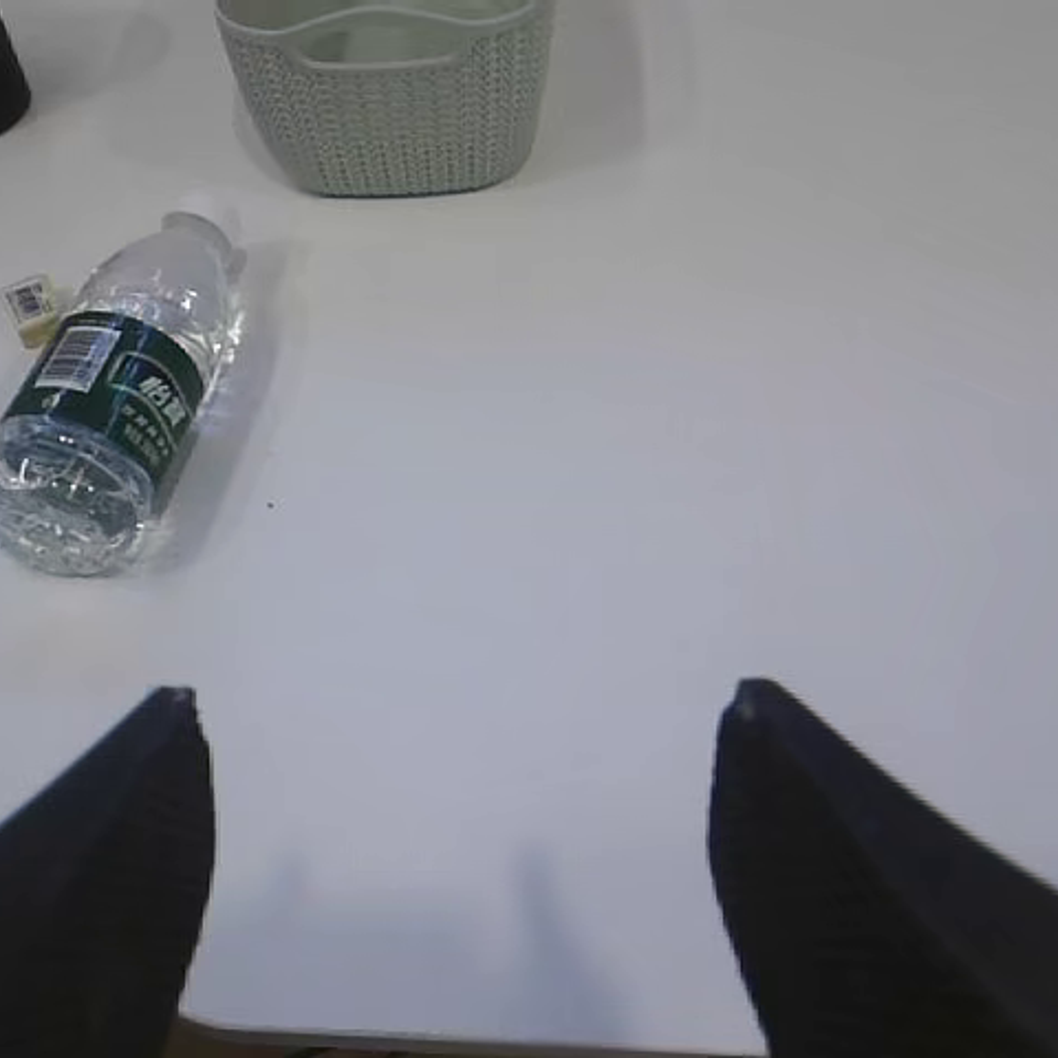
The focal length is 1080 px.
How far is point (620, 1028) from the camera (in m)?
0.300
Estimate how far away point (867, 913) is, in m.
0.080
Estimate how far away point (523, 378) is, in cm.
45.2
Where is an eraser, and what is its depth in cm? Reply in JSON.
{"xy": [31, 300], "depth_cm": 48.3}
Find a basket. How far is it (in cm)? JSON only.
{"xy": [384, 100], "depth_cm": 47.7}
